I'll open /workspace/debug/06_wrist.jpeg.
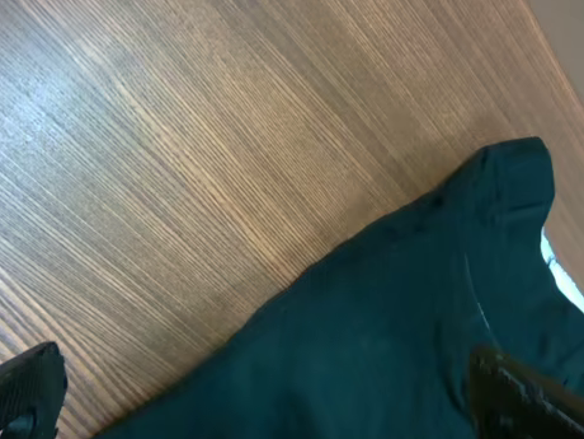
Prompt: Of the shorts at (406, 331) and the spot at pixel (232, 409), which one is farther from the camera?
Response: shorts at (406, 331)

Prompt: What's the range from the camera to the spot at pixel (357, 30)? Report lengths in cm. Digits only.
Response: 34.3

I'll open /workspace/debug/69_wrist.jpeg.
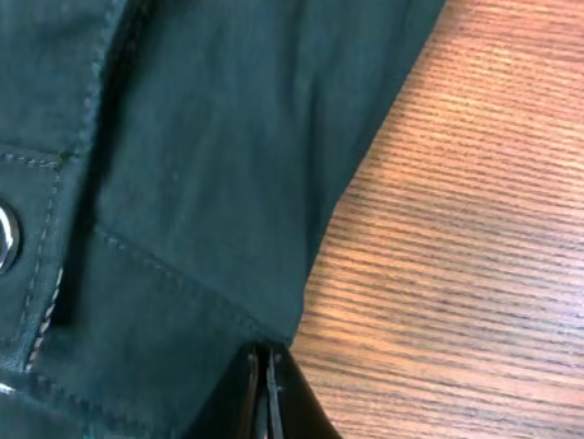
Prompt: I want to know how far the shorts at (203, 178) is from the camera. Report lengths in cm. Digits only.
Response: 11.3

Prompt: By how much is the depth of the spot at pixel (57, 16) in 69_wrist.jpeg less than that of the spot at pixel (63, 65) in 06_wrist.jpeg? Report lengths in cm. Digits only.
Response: 14.0

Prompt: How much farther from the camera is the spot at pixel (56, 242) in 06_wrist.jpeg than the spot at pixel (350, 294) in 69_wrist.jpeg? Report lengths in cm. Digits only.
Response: 12.6

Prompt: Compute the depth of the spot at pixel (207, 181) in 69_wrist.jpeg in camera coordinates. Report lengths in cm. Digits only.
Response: 11.3

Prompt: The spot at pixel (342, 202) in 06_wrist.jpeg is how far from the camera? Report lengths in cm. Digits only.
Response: 33.8

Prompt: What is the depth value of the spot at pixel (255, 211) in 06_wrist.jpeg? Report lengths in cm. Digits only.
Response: 30.5

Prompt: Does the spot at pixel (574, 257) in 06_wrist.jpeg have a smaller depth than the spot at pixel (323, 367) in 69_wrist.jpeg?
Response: no

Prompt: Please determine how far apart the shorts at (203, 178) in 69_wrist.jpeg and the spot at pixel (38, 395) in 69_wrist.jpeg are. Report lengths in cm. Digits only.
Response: 7.7

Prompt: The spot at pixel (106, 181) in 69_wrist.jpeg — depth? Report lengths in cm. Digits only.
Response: 11.1

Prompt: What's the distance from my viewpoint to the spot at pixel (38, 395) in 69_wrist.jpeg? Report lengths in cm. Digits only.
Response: 11.1

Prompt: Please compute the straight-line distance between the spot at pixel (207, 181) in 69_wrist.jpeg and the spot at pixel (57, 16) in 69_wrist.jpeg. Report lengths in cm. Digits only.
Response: 6.1

